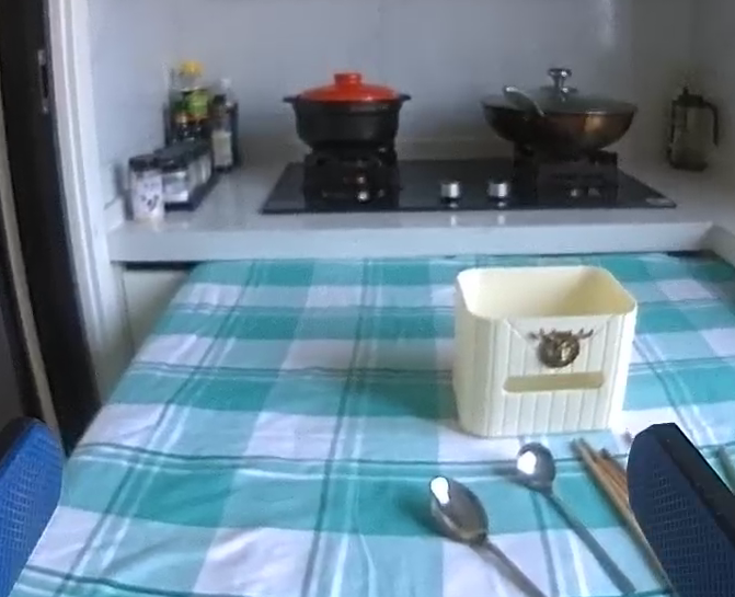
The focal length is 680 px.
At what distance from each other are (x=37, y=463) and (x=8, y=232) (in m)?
1.028

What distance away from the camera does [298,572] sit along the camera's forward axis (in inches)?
18.23

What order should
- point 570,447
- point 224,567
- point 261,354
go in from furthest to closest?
point 261,354, point 570,447, point 224,567

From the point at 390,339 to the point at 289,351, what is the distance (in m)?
0.123

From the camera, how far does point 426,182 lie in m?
1.320

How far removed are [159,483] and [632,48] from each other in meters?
1.452

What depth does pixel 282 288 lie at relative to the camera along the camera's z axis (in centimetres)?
96.5

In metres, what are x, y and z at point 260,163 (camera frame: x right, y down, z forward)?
(-0.249, -0.311, 1.533)

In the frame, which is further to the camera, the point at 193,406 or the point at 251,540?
the point at 193,406

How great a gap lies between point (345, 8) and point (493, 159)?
1.601 ft

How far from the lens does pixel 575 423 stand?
613 mm

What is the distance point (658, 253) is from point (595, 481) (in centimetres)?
62.1

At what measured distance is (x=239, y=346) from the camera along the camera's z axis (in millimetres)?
804

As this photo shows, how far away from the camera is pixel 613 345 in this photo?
582 millimetres

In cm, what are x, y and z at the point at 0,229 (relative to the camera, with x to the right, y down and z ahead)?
(-60.1, -10.3, 99.0)

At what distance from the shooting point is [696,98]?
1376 millimetres

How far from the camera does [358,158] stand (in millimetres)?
1280

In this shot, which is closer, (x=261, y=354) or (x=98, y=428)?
(x=98, y=428)

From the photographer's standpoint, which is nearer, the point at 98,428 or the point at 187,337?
the point at 98,428

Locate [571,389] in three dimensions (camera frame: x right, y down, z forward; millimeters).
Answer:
(187, 85, 599)

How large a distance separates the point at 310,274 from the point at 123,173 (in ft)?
1.346

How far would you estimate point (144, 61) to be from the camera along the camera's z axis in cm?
123.3

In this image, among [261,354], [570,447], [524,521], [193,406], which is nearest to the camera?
[524,521]
